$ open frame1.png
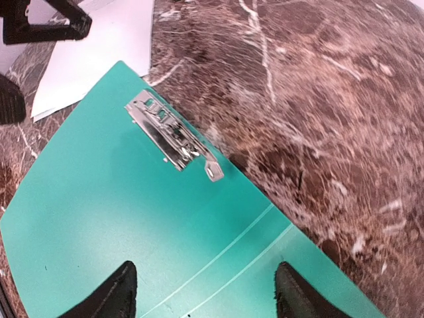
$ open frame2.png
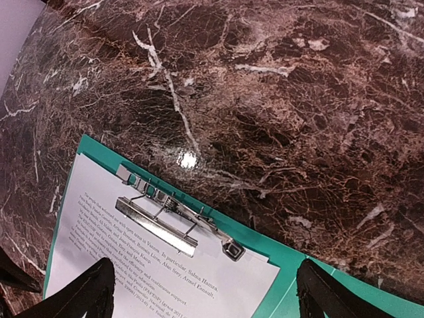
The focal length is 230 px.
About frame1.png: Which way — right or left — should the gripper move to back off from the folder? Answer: right
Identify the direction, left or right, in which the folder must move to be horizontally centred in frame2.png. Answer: left
